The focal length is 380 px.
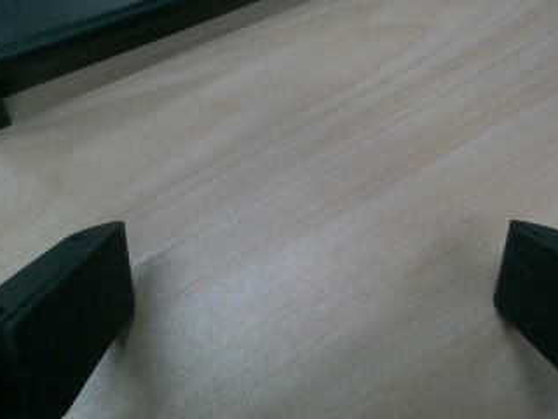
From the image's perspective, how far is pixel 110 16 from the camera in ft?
0.476

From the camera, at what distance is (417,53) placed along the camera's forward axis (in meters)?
0.161

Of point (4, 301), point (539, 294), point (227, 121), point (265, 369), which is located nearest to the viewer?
point (4, 301)

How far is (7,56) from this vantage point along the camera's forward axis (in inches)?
5.19

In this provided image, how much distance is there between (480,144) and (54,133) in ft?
0.528

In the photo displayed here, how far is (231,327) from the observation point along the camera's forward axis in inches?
4.43

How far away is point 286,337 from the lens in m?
0.111

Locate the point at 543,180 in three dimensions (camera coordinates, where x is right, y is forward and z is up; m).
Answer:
(0.093, 0.134, 0.010)

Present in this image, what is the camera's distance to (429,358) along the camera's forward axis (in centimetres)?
10.9

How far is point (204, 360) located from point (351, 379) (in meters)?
0.042

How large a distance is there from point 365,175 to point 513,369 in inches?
2.89

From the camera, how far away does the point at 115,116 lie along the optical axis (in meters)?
0.147

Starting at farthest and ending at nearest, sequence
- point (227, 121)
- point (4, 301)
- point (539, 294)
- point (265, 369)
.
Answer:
point (227, 121) > point (265, 369) > point (539, 294) > point (4, 301)

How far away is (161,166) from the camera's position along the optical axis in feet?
0.442

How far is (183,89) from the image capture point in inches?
6.02

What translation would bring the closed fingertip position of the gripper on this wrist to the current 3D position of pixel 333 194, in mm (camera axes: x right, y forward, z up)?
(10, 17, 13)

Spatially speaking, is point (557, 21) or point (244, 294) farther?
point (557, 21)

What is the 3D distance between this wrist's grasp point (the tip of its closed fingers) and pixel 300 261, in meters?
0.012

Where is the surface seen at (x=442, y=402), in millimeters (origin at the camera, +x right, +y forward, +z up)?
(45, 104, -53)

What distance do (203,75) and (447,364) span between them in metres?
0.136

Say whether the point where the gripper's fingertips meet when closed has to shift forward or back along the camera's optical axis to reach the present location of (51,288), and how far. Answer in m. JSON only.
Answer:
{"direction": "back", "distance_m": 0.050}

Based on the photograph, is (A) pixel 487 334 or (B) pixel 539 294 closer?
(B) pixel 539 294

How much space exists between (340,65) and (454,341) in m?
0.112

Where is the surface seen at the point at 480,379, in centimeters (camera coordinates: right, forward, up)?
(5.7, 10.7, -4.8)

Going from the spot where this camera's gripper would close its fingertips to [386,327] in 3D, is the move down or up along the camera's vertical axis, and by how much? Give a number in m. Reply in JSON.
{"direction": "down", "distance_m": 0.027}

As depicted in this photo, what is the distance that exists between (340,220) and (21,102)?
0.134m
